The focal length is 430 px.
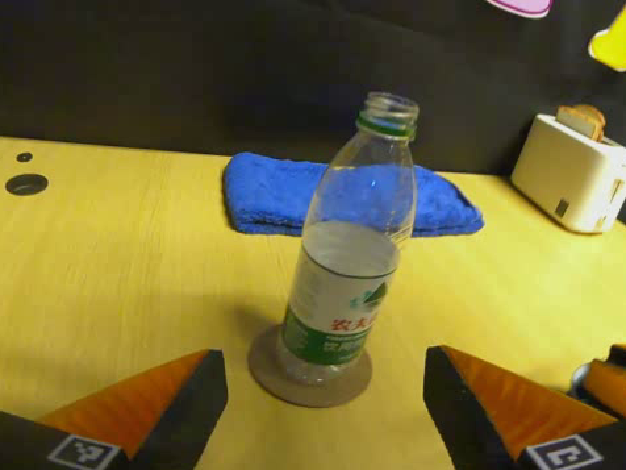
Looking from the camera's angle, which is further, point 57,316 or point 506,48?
point 506,48

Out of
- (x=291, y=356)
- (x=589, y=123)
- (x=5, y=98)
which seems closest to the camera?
(x=291, y=356)

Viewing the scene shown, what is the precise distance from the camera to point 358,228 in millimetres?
214

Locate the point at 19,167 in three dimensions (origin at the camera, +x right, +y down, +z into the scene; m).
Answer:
(-0.367, -0.076, 0.425)

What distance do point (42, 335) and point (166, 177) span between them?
288 millimetres

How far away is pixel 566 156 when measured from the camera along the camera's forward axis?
545 mm

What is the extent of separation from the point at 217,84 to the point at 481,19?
364 mm

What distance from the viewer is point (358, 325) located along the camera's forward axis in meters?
0.26

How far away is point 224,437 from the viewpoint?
0.24 metres

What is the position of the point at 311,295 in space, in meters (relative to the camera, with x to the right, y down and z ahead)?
(-0.001, 0.041, 0.246)

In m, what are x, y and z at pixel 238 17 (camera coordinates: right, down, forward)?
(-0.086, -0.268, 0.401)

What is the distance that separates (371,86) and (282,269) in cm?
29.4

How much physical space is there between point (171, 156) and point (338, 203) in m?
0.40

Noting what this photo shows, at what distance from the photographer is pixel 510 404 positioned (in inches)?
4.06

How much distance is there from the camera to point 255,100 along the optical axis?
1.602 feet

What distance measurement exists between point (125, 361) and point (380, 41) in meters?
0.47

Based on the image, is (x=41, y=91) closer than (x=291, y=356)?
No

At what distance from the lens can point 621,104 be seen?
588 millimetres

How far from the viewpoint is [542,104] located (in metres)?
0.59

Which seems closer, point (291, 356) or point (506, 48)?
point (291, 356)

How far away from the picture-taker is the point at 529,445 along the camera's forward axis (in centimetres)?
8.2

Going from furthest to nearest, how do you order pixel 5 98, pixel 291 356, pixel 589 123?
pixel 589 123 > pixel 5 98 > pixel 291 356

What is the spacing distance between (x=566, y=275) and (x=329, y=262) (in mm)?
407
